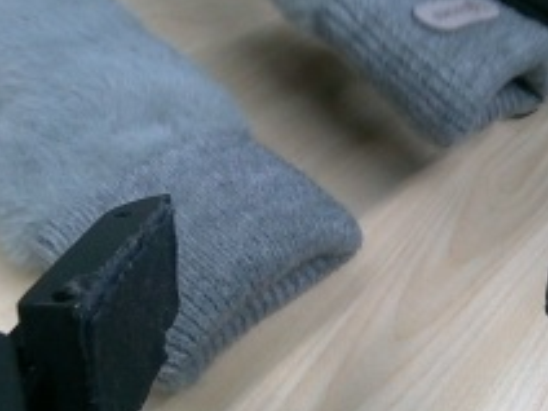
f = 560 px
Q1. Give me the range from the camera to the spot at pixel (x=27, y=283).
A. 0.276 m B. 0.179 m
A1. B. 0.179 m

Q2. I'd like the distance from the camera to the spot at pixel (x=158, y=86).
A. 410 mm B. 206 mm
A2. B. 206 mm

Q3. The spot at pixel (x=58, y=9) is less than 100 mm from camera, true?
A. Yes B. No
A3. B. No

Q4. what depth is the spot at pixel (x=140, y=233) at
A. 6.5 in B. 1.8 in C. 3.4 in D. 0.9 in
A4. C. 3.4 in

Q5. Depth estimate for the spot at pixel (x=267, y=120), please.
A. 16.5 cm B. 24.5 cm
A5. B. 24.5 cm

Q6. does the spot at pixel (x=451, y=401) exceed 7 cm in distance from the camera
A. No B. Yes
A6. B. Yes

